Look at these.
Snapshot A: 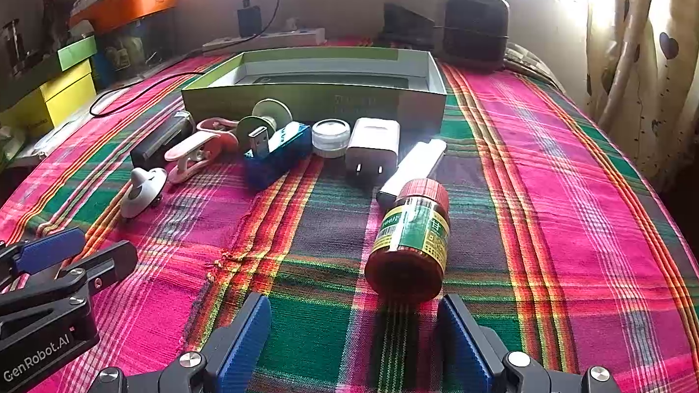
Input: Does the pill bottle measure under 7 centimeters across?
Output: Yes.
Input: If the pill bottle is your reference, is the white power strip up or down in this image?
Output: Up.
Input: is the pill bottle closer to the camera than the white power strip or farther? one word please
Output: Closer.
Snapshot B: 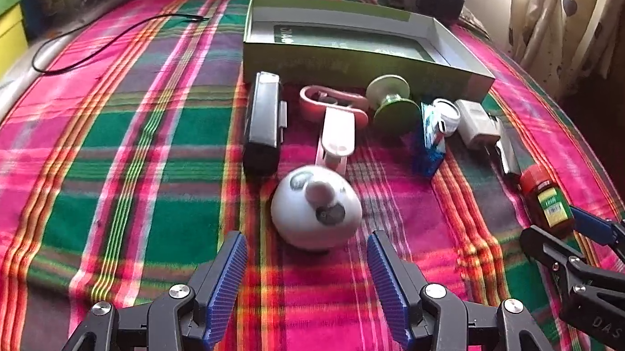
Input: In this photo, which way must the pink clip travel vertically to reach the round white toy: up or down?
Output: Down.
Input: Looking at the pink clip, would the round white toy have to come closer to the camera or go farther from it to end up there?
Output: Farther.
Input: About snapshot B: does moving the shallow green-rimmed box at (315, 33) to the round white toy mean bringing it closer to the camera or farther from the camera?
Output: Closer.
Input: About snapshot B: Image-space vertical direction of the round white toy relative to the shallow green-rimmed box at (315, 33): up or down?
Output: Down.
